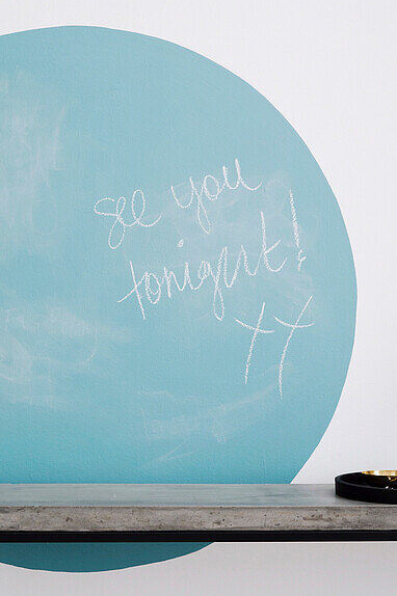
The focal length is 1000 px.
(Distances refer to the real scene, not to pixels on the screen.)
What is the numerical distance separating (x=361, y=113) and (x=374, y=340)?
59 cm

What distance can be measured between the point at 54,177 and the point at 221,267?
0.49m

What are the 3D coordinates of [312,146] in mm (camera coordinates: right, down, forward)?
(294, -392, 2631)

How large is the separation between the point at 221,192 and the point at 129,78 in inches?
14.9

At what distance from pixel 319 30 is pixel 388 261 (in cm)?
63

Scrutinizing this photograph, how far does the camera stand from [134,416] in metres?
2.56

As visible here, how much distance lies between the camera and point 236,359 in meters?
2.59

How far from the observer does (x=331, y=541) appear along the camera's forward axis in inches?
92.8

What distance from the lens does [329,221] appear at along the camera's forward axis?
263cm

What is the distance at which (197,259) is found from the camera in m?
2.59

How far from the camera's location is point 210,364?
258 cm

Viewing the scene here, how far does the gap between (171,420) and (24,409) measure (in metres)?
0.38

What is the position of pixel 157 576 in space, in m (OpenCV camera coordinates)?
(-0.11, 0.72, 2.57)

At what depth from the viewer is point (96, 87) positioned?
8.44 feet

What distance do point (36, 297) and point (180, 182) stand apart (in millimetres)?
474

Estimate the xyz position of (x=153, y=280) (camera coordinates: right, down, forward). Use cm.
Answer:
(-12, -4, 257)

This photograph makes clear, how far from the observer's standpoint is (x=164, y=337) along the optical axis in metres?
2.58

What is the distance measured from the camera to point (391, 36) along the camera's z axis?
2665 mm
